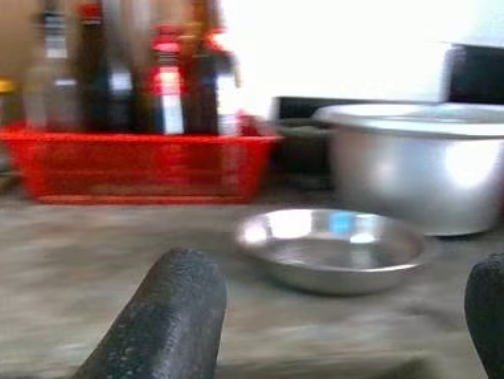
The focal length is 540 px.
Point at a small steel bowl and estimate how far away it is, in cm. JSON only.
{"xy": [343, 252], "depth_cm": 49.3}
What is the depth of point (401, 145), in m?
0.486
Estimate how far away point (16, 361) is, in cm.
30.7
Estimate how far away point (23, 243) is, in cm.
48.1
